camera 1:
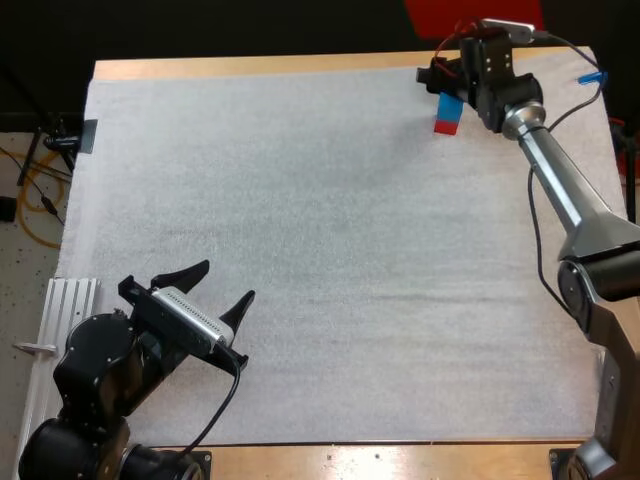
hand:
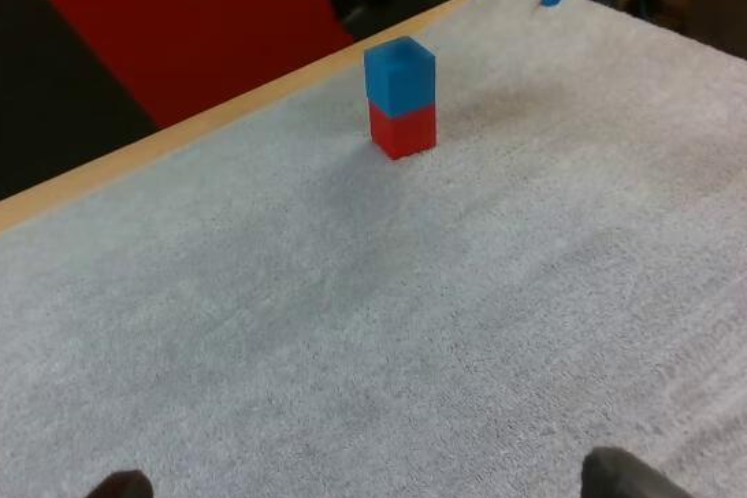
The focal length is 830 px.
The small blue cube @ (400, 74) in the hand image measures 0.050 m across.
